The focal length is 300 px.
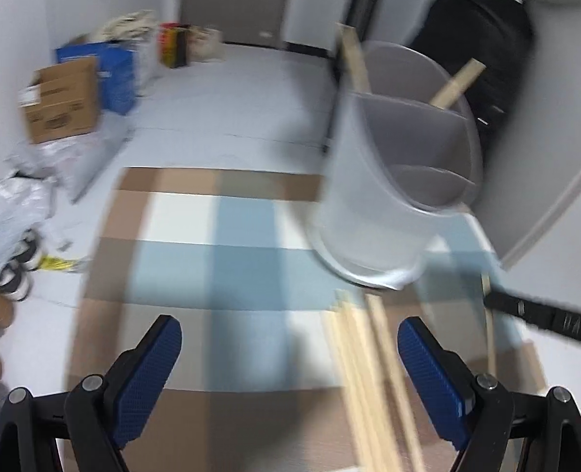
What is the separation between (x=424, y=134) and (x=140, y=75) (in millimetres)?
1361

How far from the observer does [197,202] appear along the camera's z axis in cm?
26.5

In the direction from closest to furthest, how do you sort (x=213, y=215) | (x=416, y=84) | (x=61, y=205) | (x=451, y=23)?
(x=416, y=84) → (x=213, y=215) → (x=451, y=23) → (x=61, y=205)

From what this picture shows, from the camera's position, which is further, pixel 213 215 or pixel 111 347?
pixel 213 215

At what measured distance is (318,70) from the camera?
1860 millimetres

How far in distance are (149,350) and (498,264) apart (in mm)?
361

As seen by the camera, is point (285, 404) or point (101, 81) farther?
point (101, 81)

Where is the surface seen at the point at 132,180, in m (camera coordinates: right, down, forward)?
(-0.158, -0.056, 0.266)

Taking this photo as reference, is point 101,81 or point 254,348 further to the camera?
point 101,81

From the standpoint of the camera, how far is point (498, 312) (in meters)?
0.245

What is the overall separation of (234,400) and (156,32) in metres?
1.580

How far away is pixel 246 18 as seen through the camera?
6.182 feet

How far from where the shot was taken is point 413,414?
6.91 inches

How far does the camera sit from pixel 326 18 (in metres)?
1.834

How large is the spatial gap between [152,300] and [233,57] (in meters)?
2.062

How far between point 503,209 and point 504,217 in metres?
0.014

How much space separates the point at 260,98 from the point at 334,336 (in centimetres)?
142.9

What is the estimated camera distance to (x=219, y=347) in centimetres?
18.6

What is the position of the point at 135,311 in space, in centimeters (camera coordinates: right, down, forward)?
(-10.9, 5.3, 18.7)

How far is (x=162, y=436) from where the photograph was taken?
137 mm

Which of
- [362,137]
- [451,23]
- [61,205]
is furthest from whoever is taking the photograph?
[61,205]

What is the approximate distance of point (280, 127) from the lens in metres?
1.235

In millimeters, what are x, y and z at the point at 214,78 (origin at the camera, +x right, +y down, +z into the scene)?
(-423, -882, 1471)
